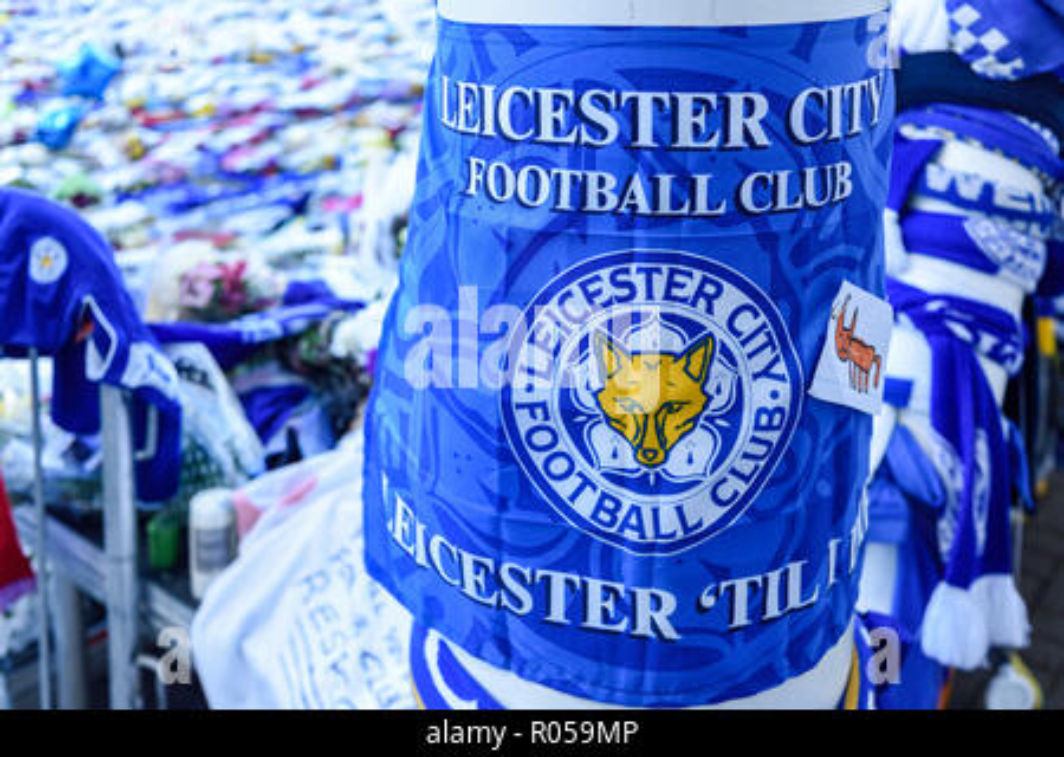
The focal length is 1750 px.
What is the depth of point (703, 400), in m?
2.169
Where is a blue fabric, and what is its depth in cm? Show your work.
Location: (578, 282)
Opposite edges: (597, 699), (653, 31)
Span in the image = √((653 - 597)² + (699 - 31)²) = 670 px
Physical span ≈ 84.7 cm
Depth = focal length · physical span / span in the image = 1750 · 84.7 / 670 = 221.2 cm
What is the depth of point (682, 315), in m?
2.138
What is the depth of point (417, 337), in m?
2.316
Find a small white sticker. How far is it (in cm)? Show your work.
Location: (854, 351)
Opposite edges: (847, 405), (861, 289)
Span in the image = √((861 - 847)² + (405 - 289)²) = 117 px
Physical span ≈ 15.1 cm
Depth = focal length · physical span / span in the image = 1750 · 15.1 / 117 = 225.9 cm
